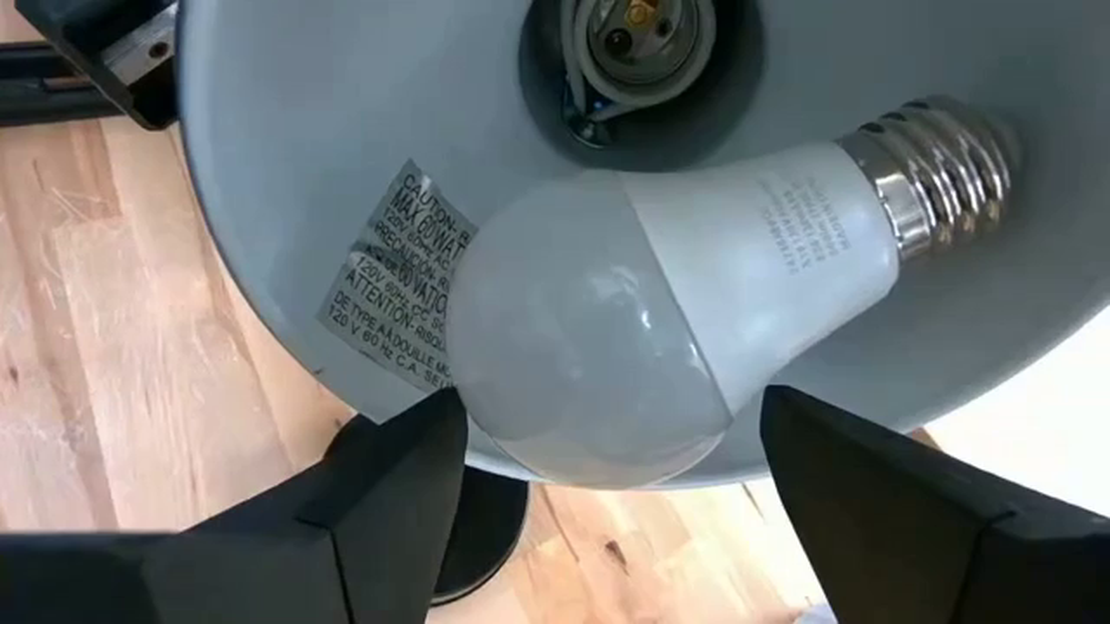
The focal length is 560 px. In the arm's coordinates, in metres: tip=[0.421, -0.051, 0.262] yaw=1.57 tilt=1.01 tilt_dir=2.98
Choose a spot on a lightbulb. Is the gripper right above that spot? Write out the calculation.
Lightbulb: at (677, 295)
Spot straight below the gripper: (619, 408)
Error right in the image ≈ -0.001 m
Error up in the image ≈ 0.004 m
Image right, in the arm's axes = (cos(yaw), sin(yaw)) = (cos(1.57), sin(1.57)) = (0.001, 1.000)
Image up, in the arm's axes = (-sin(yaw), cos(yaw)) = (-1.000, 0.001)
Move = error right * image right + error up * image up = -0.001 * (0.001, 1.000) + 0.004 * (-1.000, 0.001) = (-0.004, -0.001) m
Target = tip + move = (0.421, -0.051) + (-0.004, -0.001) = (0.417, -0.052) m
Length of the move = sqrt((-0.004)^2 + (-0.001)^2) = 0.004 m
Lined up (within 0.02 m)? 0.004 < 0.02, so yes
